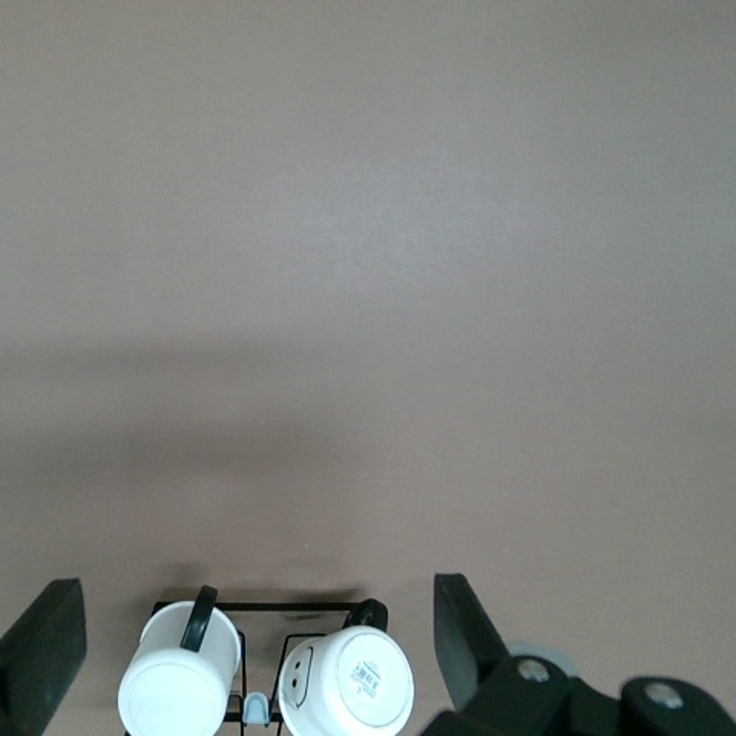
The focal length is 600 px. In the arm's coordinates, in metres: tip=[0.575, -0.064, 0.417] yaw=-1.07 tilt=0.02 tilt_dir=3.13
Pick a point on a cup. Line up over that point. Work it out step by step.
Cup: at (175, 689)
Where the gripper would land: (288, 374)
Error right in the picture ≈ -0.088 m
Error up in the picture ≈ -0.224 m
Picture right, in the arm's axes = (cos(yaw), sin(yaw)) = (cos(-1.07), sin(-1.07)) = (0.480, -0.877)
Picture up, in the arm's axes = (-sin(yaw), cos(yaw)) = (0.877, 0.480)
Move = error right * picture right + error up * picture up = -0.088 * (0.480, -0.877) + (-0.224) * (0.877, 0.480) = (-0.239, -0.030) m
Target = tip + move = (0.575, -0.064) + (-0.239, -0.030) = (0.336, -0.094) m
Length of the move = sqrt((-0.239)^2 + (-0.030)^2) = 0.241 m
Already lined up (within 0.02 m)? 0.241 >= 0.02, so no
